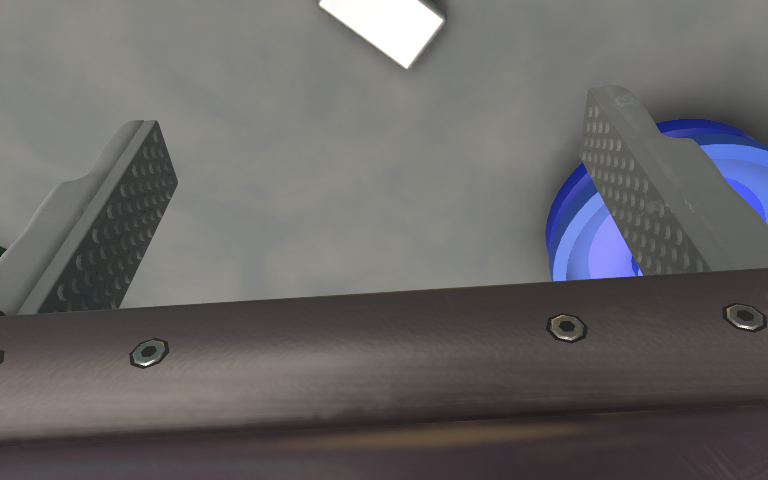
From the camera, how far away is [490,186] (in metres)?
0.313

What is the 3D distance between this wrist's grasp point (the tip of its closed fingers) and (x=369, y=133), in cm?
13.5

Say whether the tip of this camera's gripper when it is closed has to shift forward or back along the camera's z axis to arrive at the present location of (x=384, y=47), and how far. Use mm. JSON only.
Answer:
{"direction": "forward", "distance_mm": 100}

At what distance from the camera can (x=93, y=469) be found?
0.199 feet

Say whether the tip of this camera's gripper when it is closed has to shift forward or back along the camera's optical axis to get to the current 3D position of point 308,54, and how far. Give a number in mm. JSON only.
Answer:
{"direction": "forward", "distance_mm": 110}

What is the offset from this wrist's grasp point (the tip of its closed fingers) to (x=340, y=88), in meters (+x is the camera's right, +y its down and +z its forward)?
(-0.017, -0.043, 0.119)

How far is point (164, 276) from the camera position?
0.348m

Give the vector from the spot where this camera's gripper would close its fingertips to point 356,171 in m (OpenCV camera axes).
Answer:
(-0.011, -0.007, 0.146)

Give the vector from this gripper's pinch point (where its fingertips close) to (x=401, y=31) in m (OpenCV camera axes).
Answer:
(0.010, -0.061, 0.096)

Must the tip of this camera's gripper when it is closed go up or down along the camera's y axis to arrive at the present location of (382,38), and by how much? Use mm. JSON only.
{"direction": "up", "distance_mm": 59}

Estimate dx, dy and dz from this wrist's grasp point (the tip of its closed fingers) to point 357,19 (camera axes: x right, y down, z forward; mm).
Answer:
(-8, -65, 93)

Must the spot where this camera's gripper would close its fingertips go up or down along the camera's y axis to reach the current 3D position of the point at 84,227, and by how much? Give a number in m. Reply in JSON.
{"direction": "down", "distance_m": 0.025}

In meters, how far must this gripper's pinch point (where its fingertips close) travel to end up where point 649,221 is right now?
0.073

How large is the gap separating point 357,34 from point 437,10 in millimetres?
35

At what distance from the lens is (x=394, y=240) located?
0.333 m

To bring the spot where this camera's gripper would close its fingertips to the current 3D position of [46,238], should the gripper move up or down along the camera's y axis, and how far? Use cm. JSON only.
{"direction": "down", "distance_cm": 2.7}

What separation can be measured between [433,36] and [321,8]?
1.92 inches

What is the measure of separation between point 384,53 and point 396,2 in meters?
0.022

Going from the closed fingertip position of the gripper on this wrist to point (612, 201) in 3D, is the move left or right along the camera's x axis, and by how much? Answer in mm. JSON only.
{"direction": "right", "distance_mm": 56}

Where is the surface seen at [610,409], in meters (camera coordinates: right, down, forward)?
(0.024, 0.018, 0.064)
